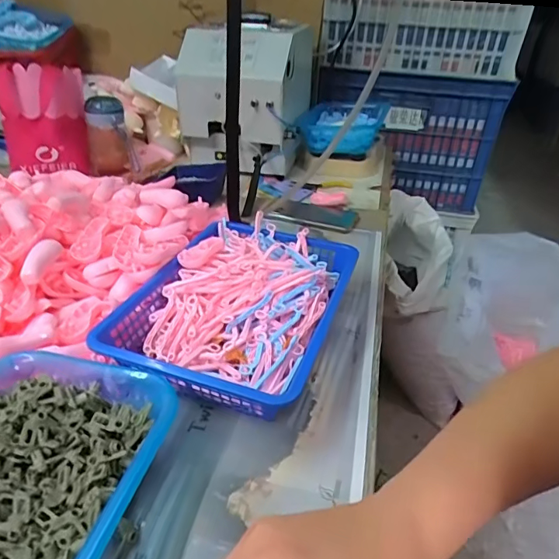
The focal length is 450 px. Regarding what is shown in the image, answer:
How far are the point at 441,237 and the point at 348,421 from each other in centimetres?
82.2

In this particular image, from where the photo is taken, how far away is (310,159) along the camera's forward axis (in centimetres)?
96.8

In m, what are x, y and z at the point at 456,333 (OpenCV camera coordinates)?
(0.487, 0.149, 1.248)

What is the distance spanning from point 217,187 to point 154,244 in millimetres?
269

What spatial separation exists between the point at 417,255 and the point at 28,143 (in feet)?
3.428

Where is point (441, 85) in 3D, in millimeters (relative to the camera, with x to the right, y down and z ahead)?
(410, -493, 1147)

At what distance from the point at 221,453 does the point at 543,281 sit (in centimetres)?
101.7

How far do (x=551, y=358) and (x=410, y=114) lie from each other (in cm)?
108.2

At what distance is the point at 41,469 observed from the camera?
34.7cm

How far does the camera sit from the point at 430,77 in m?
1.138

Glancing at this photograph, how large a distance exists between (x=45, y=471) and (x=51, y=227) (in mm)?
296

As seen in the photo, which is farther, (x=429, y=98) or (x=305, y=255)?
(x=429, y=98)

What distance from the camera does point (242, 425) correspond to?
0.427 meters

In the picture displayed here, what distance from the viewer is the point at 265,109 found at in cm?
80.0

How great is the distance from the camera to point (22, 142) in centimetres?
77.3

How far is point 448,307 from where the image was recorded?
1205mm

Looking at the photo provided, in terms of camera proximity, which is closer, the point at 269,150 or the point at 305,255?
the point at 305,255

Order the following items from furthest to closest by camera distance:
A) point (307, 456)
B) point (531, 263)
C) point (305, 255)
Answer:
point (531, 263) → point (305, 255) → point (307, 456)

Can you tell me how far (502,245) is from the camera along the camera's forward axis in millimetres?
1028

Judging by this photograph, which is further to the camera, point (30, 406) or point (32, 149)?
point (32, 149)

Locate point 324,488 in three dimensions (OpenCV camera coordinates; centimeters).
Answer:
(3.7, 17.4, 37.7)

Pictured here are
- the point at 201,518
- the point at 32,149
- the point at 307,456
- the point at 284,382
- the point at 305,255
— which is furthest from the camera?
the point at 32,149

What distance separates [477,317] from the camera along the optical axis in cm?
124.8
